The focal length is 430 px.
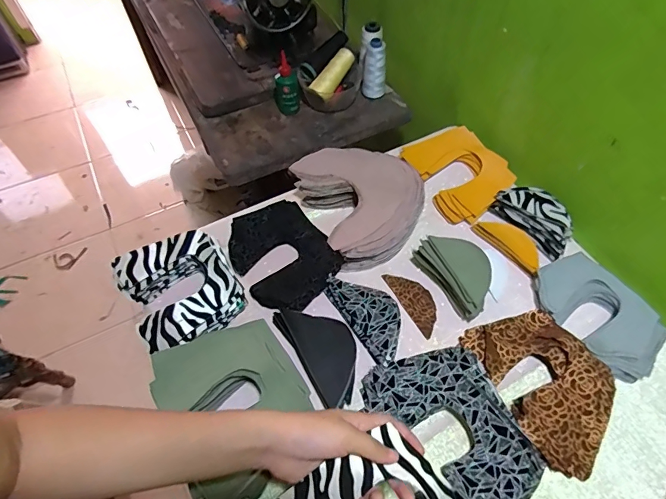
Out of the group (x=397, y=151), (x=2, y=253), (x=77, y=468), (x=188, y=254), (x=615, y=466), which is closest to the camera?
(x=77, y=468)

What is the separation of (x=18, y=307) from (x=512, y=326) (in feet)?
4.979

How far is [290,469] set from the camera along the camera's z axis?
37.1cm

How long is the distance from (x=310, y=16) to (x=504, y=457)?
31.62 inches

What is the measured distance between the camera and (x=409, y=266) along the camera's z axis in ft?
2.093

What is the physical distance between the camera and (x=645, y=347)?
518mm

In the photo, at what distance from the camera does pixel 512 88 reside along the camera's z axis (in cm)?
62.9

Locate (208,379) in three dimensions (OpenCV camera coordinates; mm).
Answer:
(-143, 149, 502)

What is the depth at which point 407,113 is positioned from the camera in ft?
2.698

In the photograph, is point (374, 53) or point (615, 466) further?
point (374, 53)

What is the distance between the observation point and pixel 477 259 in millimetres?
571

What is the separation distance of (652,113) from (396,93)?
1.642 feet

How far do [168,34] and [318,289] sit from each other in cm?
74.8

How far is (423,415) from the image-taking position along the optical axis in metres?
0.511

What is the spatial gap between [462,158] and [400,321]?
32.3 centimetres

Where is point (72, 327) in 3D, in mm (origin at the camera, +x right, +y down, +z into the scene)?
(-816, 244, 1384)

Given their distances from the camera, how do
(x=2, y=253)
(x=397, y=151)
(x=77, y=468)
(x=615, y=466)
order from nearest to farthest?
(x=77, y=468) → (x=615, y=466) → (x=397, y=151) → (x=2, y=253)

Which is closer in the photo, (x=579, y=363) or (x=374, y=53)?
(x=579, y=363)

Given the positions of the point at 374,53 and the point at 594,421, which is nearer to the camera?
the point at 594,421

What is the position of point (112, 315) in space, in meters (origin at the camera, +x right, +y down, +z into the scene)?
(-0.693, 0.207, 1.382)

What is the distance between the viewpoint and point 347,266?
24.83 inches

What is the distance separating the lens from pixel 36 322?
1.398 m

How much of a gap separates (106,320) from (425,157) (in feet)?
3.781
